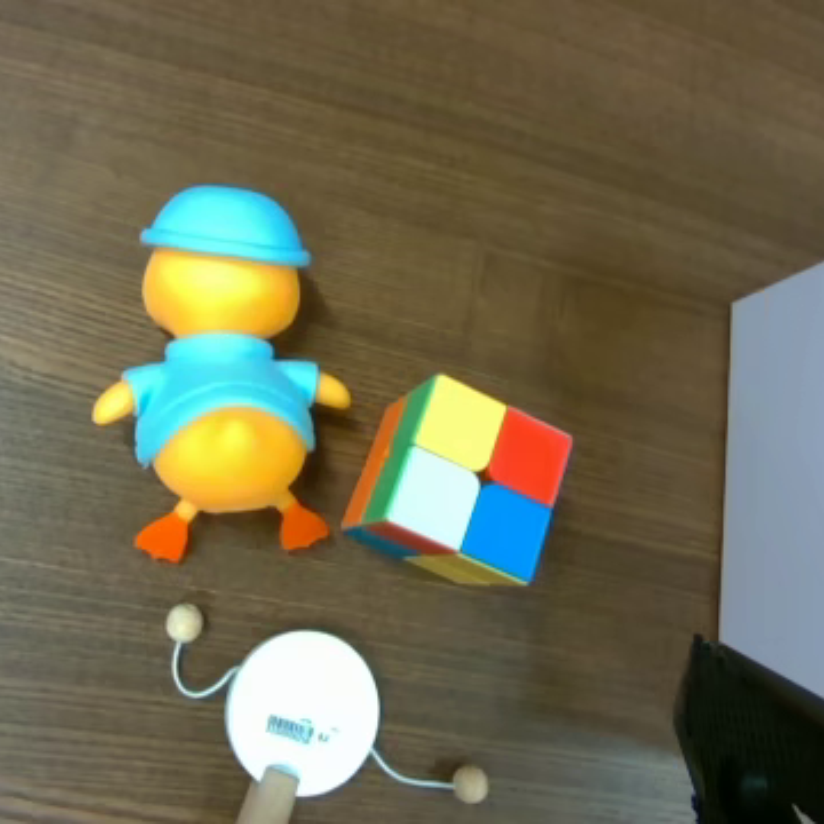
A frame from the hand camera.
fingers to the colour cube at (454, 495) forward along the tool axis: 0.117 metres
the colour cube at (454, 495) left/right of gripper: right
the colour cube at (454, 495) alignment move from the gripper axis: right: 0.039 metres, down: 0.047 metres
